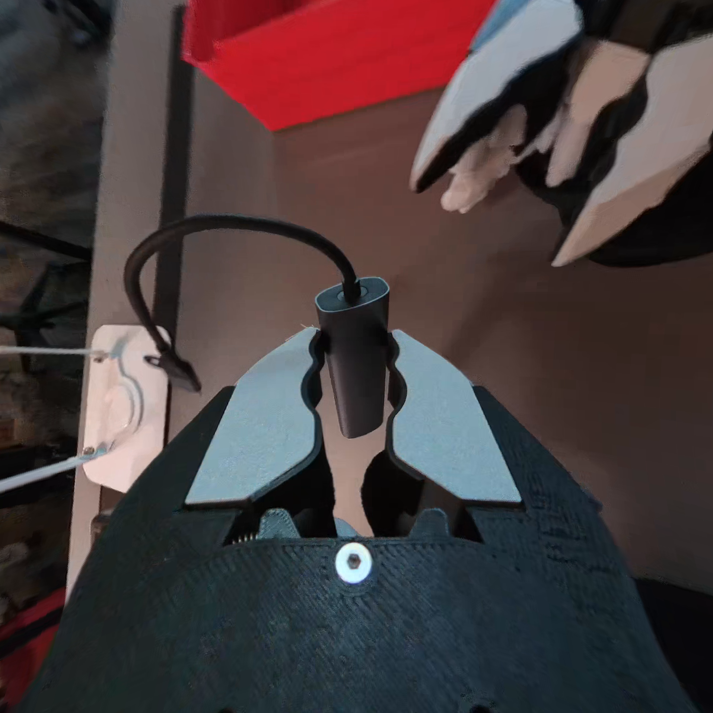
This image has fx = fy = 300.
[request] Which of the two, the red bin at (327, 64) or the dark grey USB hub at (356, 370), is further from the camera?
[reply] the red bin
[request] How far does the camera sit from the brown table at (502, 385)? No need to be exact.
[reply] 0.24 metres
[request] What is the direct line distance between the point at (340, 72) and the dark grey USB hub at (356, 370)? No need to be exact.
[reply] 0.28 metres
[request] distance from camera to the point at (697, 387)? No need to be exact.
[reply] 0.20 metres
